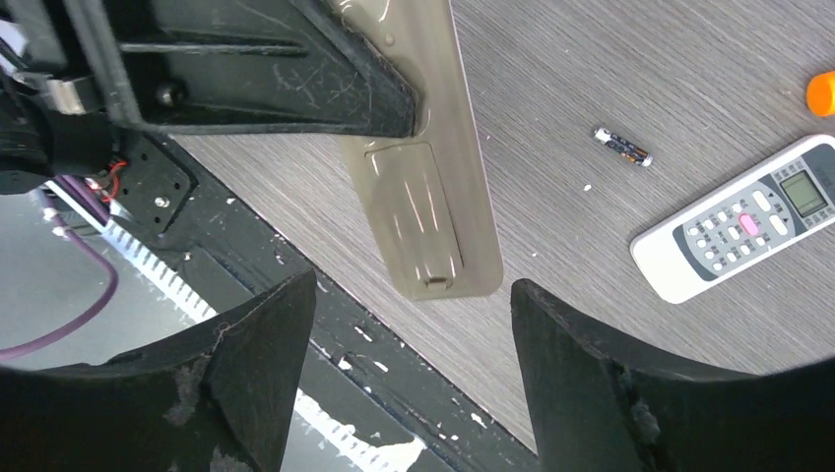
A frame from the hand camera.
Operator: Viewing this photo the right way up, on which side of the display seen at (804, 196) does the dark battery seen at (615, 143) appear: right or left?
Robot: left
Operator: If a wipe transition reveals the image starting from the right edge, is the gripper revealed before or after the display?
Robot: after
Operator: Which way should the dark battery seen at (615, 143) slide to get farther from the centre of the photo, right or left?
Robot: right
